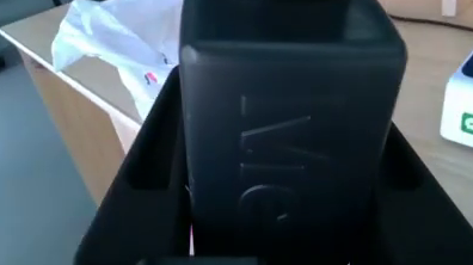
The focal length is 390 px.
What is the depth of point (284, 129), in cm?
6.6
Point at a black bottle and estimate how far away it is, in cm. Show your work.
Position in the image: (294, 51)
Opposite edges: (180, 69), (404, 69)
Apparent size = 404 - 180 = 224 px
Physical size ≈ 3.5 cm
Depth = focal length * physical size / apparent size = 390 * 3.5 / 224 = 6.1 cm
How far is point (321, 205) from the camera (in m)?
0.075
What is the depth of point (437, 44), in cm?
46.5
